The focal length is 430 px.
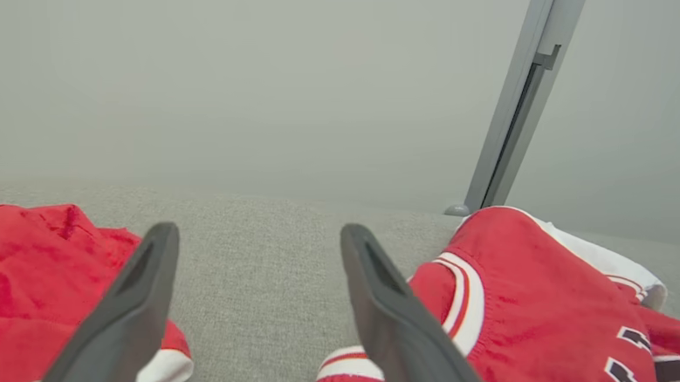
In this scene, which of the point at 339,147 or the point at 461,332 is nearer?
the point at 461,332

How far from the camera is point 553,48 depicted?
64.4 cm

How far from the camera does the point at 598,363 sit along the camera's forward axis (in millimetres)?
211

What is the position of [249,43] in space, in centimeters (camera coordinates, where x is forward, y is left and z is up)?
(61.9, 13.3, 21.7)

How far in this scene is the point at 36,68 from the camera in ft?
2.032

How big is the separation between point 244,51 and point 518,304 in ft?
1.693

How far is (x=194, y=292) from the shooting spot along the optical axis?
26.4 centimetres

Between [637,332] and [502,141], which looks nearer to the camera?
[637,332]

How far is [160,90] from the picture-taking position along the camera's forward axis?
64.4 centimetres

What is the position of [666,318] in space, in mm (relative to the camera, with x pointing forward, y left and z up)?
(272, -189, -75)

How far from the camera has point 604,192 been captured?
0.738 metres

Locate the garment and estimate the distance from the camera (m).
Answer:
(552, 342), 0.223 m

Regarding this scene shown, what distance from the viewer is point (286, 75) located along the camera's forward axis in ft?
2.101

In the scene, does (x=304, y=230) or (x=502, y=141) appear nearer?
(x=304, y=230)

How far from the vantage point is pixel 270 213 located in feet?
1.270

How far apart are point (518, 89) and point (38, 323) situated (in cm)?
66.3

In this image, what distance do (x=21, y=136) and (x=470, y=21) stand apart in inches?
29.17

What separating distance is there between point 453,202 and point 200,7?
49.8cm
